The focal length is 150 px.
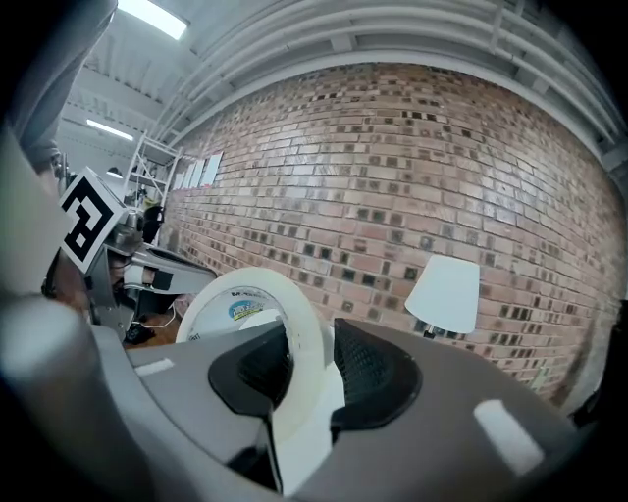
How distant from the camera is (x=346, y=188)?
1.859 feet

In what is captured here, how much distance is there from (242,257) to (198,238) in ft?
1.87

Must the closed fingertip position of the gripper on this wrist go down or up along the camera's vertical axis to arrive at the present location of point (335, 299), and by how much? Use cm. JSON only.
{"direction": "down", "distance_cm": 14.6}

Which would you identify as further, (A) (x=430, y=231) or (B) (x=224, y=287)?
(A) (x=430, y=231)

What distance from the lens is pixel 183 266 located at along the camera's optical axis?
124 millimetres

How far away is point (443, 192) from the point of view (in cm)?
42.7

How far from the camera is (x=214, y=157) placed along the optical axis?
39.62 inches

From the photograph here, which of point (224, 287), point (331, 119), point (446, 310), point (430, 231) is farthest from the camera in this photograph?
point (331, 119)

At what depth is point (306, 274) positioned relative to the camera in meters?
0.61

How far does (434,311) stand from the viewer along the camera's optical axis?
0.914ft

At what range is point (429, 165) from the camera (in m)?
0.45

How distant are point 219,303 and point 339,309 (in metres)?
0.52

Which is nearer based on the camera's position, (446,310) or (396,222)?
(446,310)

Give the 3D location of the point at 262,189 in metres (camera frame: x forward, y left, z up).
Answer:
(0.737, 0.288, 0.316)

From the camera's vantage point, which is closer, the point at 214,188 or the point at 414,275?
the point at 414,275

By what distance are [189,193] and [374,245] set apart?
5.386 feet

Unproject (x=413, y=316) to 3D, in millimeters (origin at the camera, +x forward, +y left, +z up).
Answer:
(445, -346, -241)

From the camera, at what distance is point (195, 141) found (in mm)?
1306

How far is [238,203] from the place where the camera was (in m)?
0.80

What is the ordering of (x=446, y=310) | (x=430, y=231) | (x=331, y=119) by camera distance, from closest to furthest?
(x=446, y=310), (x=430, y=231), (x=331, y=119)

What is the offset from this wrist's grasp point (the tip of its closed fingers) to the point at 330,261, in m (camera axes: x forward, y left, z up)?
(0.469, -0.062, 0.004)

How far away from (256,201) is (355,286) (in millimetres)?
651

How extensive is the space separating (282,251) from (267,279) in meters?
0.58

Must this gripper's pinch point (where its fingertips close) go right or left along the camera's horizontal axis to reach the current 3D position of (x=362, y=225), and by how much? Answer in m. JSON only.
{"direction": "right", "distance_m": 0.180}

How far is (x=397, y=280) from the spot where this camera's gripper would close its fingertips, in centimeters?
47.7

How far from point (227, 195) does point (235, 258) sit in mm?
433

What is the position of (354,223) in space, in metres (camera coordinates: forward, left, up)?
(0.548, -0.146, 0.098)
